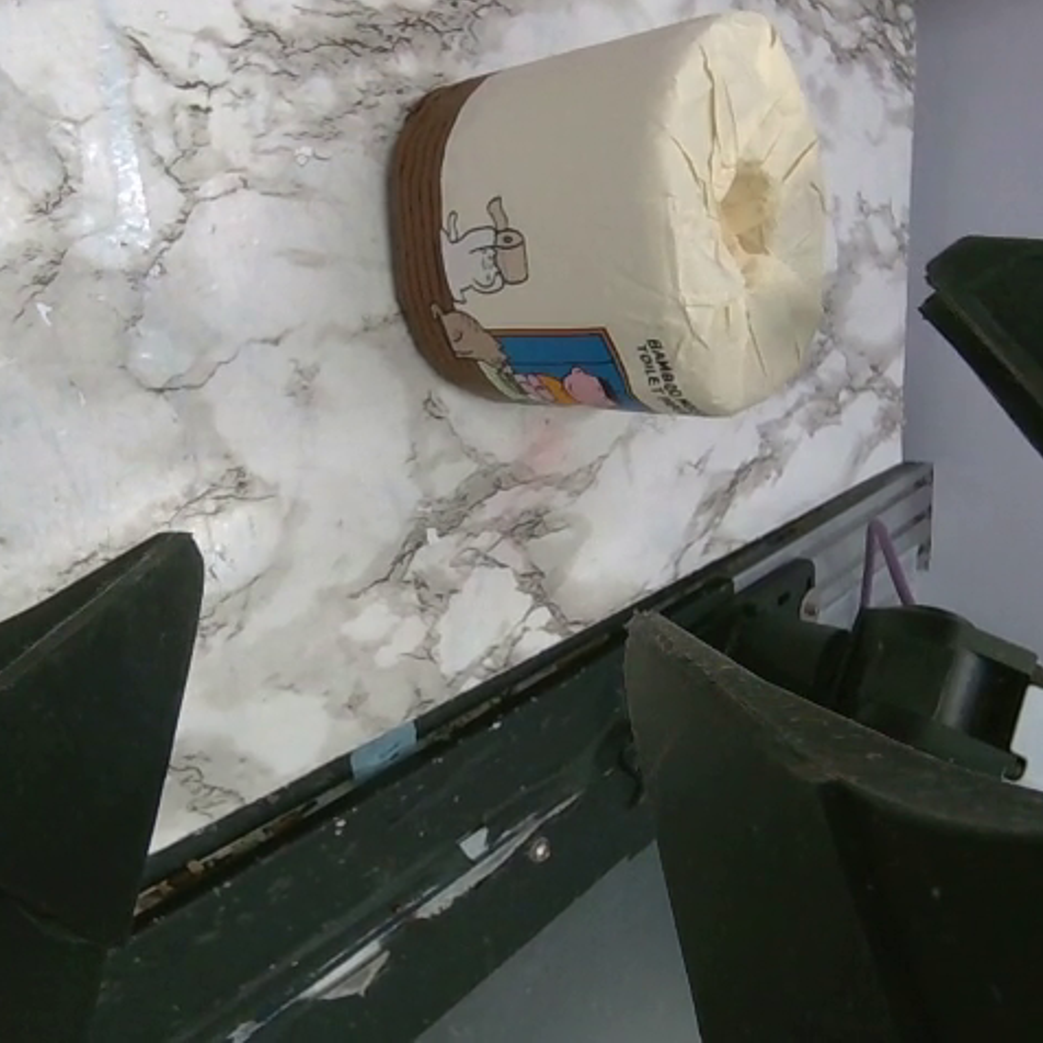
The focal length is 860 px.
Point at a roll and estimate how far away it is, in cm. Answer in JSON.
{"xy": [610, 209], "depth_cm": 24.0}
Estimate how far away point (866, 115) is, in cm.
55.4
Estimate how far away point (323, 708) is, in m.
0.32
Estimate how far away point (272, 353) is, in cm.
28.6
